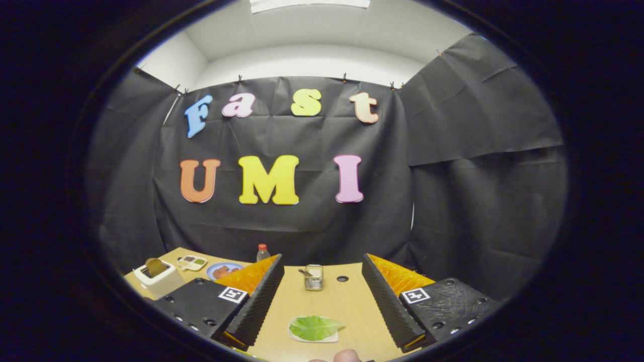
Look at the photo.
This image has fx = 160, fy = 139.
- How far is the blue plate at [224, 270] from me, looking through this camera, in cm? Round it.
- Around 55 centimeters.
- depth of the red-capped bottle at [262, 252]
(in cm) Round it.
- It's about 55 centimeters away.
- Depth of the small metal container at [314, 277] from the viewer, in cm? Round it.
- 55 centimeters from the camera.
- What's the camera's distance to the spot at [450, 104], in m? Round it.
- Looks like 0.54 meters.
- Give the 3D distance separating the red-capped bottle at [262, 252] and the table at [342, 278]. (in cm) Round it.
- Best guess: 39 centimeters.
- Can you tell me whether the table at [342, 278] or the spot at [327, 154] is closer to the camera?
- the table at [342, 278]
